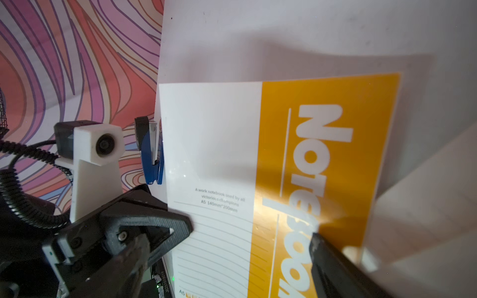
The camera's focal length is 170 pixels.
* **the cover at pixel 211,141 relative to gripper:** left 1.6cm; up 3.8cm; forward 4.8cm
